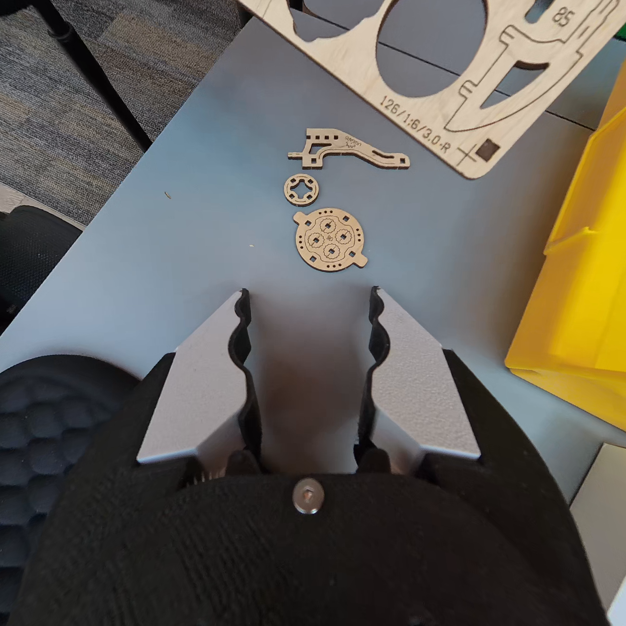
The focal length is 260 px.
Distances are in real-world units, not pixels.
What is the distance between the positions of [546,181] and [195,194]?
225mm

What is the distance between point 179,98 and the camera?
3.522ft

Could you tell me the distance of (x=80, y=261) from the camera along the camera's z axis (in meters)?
0.158

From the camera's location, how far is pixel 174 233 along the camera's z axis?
16.3 centimetres

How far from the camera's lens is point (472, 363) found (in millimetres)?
147

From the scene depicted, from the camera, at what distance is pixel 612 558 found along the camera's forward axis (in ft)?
0.342

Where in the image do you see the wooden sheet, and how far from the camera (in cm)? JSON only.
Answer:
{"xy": [442, 96], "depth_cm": 6.8}

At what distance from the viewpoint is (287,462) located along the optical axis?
136 mm

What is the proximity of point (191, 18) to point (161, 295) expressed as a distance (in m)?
1.689

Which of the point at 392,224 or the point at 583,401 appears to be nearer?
the point at 583,401

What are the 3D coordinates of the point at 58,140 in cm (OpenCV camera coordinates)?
(-100.3, -68.0, 103.6)

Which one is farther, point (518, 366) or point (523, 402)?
point (523, 402)

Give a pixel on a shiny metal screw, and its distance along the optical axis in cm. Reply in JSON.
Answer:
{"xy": [308, 497], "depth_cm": 5.3}

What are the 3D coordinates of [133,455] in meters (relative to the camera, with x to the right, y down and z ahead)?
(-0.041, 0.033, 0.061)

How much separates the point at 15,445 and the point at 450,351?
0.192 meters

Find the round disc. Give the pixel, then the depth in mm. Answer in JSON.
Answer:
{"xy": [330, 240], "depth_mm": 159}

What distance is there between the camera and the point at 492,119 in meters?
0.067

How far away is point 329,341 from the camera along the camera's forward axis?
149 mm

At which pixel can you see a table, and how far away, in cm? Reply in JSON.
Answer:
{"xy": [189, 237], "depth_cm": 16.2}

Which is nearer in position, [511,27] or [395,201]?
[511,27]

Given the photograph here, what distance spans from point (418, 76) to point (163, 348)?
0.249m
